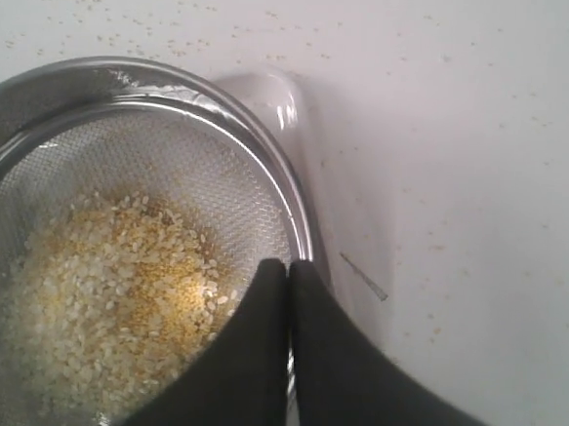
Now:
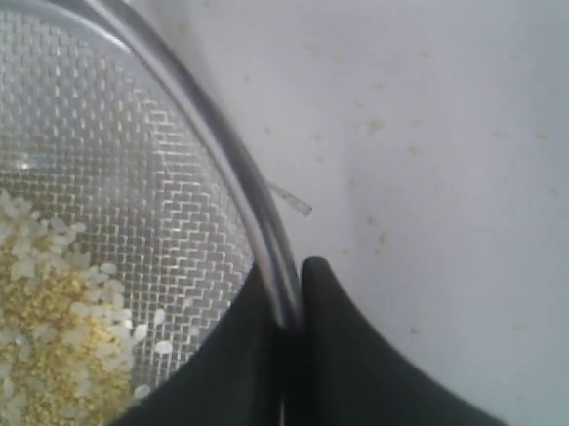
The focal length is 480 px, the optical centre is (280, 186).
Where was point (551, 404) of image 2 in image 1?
out of view
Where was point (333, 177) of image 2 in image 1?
[406, 278]
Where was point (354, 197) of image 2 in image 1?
[420, 295]
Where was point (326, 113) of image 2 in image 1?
[408, 233]
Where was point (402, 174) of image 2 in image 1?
[457, 286]
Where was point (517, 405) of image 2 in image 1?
out of view
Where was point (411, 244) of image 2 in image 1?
[458, 339]
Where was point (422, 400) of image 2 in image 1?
on the gripper
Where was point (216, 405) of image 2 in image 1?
on the gripper
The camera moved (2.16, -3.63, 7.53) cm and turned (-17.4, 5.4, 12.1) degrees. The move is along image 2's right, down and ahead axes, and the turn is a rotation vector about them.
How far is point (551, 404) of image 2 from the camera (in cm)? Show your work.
Same point in image 1: out of view, so can't triangulate
Estimated depth ≈ 16.5 cm
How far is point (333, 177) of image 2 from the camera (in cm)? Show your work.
Same point in image 1: (406, 278)
Lens distortion: small
Corrected for the turn = (406, 278) rotated by (17.4, -5.4, -12.1) degrees = (359, 108)
Shift in y = 108 - 177 = -69 px
Pixels from centre = 108 - 186 = -78 px
Depth = (focal length · move down - pixels from centre · move ahead) / shift = (480 · (-3.63) - (-78) · 7.53) / (-69) = (-1742.4 - (-587.34)) / (-69) = -1155.06 / (-69) = 16.7 cm
